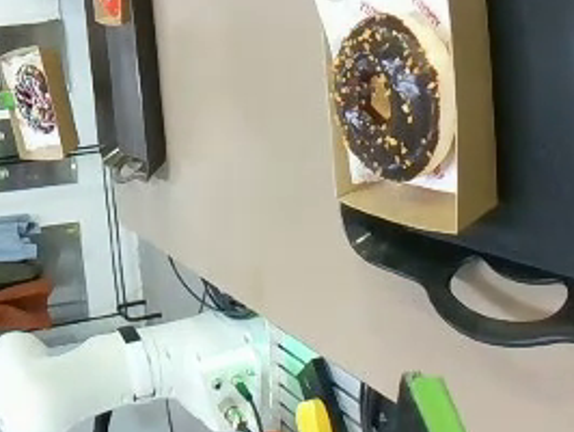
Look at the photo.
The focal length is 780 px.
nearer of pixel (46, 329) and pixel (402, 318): pixel (402, 318)
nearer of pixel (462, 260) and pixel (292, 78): pixel (462, 260)
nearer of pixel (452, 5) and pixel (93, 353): pixel (452, 5)
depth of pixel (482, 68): 373 mm
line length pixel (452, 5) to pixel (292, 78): 249 mm
